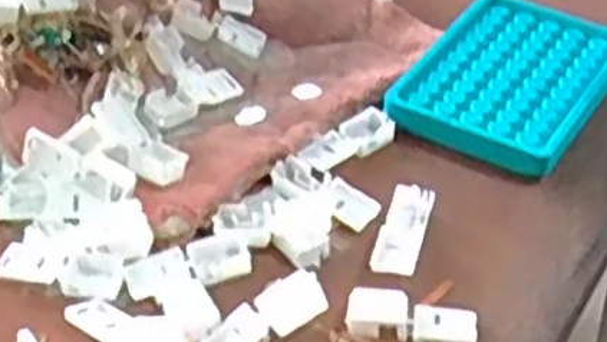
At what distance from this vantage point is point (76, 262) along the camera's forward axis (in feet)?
1.496

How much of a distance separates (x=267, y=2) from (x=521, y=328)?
0.264m

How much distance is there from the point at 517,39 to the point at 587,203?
0.124m

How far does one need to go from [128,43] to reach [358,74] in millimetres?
129

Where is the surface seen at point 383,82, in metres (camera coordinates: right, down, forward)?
(0.045, -0.050, 0.558)

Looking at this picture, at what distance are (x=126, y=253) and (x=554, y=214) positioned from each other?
210 millimetres

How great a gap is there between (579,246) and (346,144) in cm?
13.0

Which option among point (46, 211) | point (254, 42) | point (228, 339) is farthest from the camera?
point (254, 42)

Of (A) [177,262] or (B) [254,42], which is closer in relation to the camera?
(A) [177,262]

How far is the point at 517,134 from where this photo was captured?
1.686 ft

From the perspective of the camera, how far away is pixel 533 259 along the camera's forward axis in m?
0.469

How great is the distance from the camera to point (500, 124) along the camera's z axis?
521 millimetres

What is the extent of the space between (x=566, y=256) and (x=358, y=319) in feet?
0.385

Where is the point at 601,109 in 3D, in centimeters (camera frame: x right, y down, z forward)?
(16.5, -3.4, 54.3)

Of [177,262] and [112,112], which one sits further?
[112,112]

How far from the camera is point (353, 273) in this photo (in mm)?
448

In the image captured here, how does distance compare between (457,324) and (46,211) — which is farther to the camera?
(46,211)

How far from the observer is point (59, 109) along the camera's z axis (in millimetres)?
504

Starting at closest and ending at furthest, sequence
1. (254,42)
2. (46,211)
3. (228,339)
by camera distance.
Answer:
(228,339)
(46,211)
(254,42)

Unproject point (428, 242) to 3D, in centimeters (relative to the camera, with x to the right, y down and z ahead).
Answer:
(5.9, 3.4, 46.9)

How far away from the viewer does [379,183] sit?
0.500 m

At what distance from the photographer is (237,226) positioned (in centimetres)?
47.6

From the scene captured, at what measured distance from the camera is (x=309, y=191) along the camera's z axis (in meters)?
0.495
